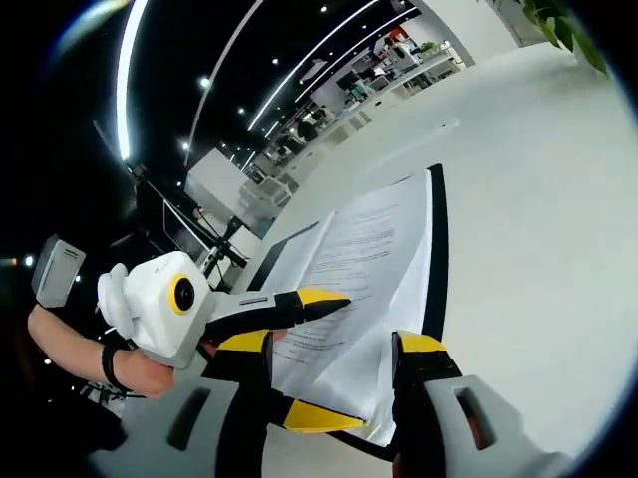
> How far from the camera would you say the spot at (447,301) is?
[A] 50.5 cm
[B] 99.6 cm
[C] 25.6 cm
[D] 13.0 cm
D
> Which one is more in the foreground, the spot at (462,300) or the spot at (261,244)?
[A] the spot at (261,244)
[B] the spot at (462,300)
B
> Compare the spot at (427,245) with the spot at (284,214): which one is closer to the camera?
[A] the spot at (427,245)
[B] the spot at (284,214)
A
